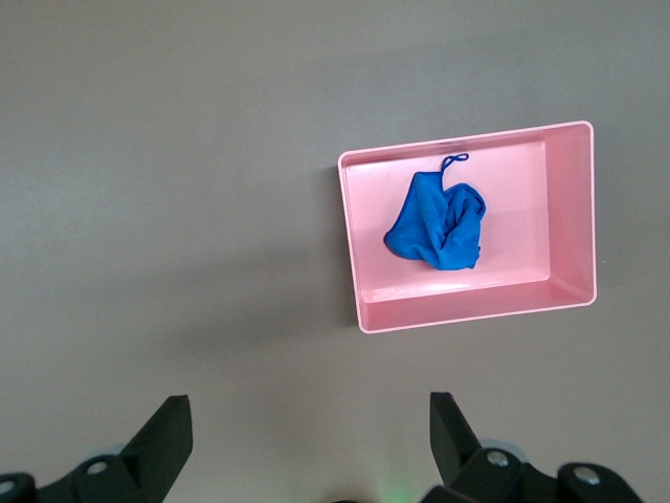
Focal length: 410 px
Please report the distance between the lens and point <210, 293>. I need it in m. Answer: Roughly 0.641m from the viewpoint.
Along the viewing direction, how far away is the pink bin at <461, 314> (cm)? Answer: The depth is 56.4cm.
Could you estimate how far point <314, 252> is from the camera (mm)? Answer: Around 630mm.
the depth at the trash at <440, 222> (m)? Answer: Depth: 0.573m.
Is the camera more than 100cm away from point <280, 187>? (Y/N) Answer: N.
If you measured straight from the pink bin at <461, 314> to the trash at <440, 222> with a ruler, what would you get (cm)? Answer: About 13.2cm apart.
